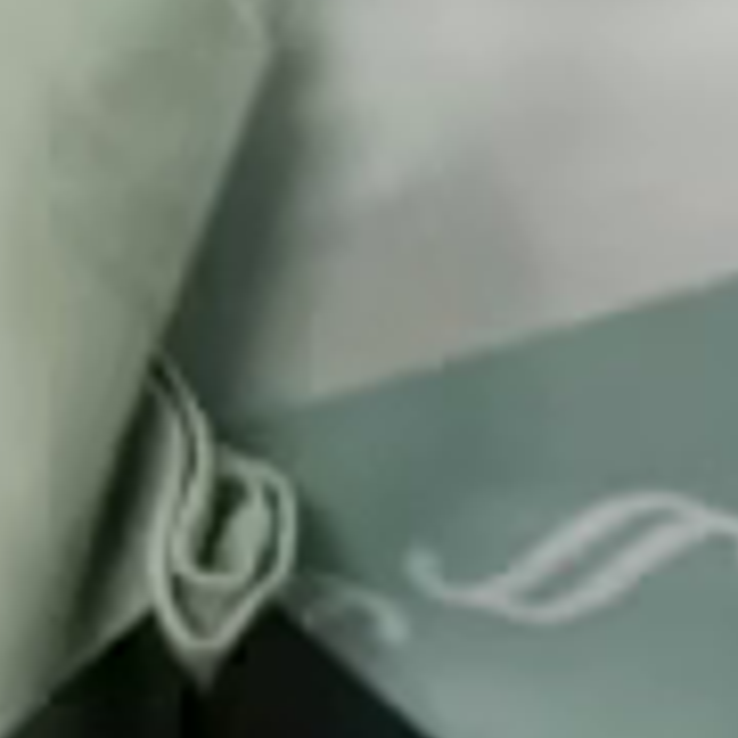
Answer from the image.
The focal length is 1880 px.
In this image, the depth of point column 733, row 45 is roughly 14.0 cm.
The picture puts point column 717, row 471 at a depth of 15.4 cm.
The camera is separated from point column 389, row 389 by 16.7 cm.
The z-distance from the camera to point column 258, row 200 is 16.6 cm.
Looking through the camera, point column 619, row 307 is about 15.3 cm away.
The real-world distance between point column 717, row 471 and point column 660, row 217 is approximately 2.1 cm.
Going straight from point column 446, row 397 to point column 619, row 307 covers 1.9 cm.
